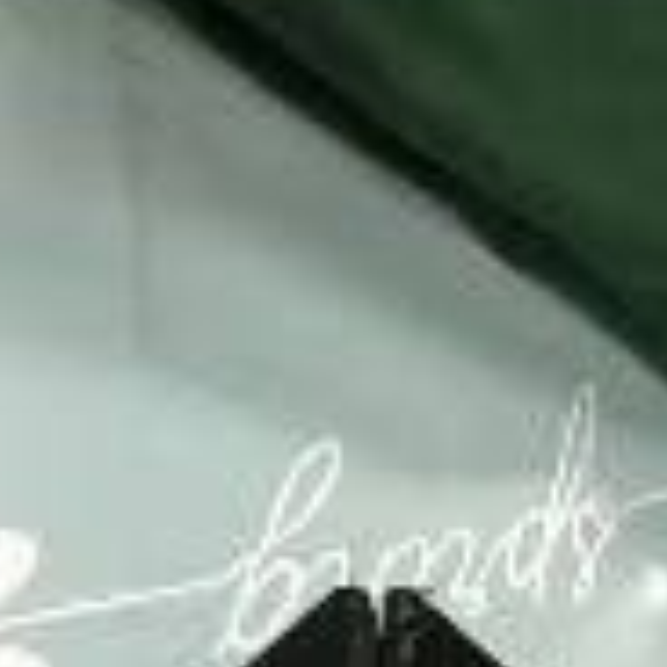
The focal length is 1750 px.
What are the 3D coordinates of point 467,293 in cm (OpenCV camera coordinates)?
(2.6, -0.8, 34.3)

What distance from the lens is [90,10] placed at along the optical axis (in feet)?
0.981

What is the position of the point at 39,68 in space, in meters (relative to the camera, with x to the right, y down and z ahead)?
(-0.049, -0.044, 0.294)

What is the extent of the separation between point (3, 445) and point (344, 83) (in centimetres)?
8.9

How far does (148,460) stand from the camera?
0.305 meters

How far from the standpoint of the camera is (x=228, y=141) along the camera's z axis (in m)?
0.314

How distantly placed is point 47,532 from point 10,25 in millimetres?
85

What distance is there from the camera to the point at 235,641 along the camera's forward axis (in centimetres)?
31.4

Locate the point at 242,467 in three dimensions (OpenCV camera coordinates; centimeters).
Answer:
(-1.6, 2.4, 31.5)

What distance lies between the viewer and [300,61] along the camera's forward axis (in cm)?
32.1

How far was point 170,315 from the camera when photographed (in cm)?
30.7

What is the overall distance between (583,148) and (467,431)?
0.195 feet

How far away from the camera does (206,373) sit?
31.1cm

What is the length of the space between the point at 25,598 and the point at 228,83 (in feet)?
0.319

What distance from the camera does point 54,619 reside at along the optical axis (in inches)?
11.59

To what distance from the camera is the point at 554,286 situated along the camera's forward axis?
355mm

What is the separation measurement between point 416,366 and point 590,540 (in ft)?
0.190

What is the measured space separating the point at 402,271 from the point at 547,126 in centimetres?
3.9
